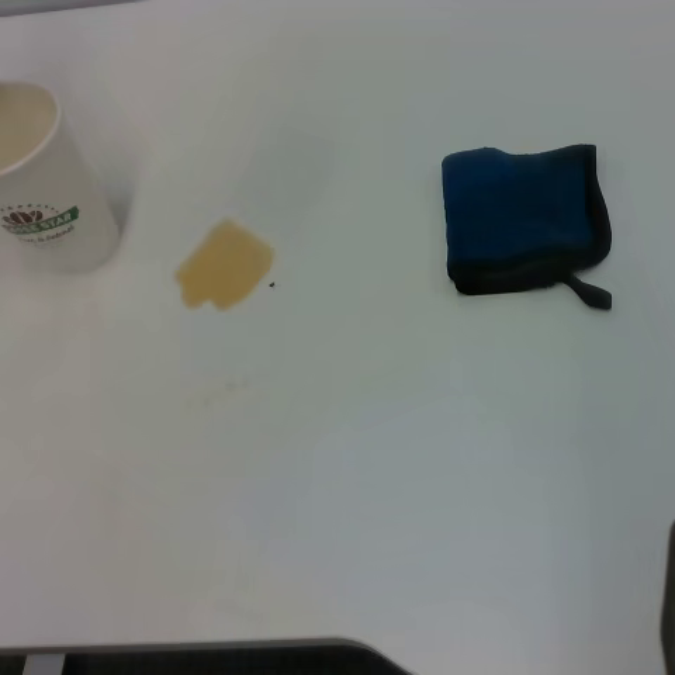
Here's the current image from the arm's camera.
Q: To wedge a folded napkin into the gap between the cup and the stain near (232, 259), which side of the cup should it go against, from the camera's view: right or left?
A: right
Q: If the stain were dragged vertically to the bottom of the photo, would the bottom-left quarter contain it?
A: yes
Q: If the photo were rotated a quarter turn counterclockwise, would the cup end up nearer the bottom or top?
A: bottom
